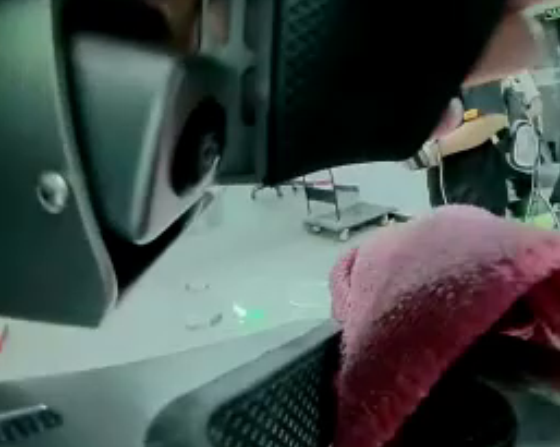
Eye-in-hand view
does the point at column 321, row 216 exceed 8.4 m in distance from the camera
Answer in JSON. -> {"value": false}
I'm checking: the point at column 205, row 282 further than 1 m from the camera? Answer in JSON. -> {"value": true}
Depth reading at the point at column 343, row 199, in meters? Roughly is fine. Answer in JSON. -> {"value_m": 4.2}
The point at column 242, row 280 further away than the point at column 323, row 206? Answer in JSON. -> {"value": false}
Give me the depth of the point at column 419, row 197. In meters, please. Roughly is fine. Answer in JSON. -> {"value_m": 3.4}
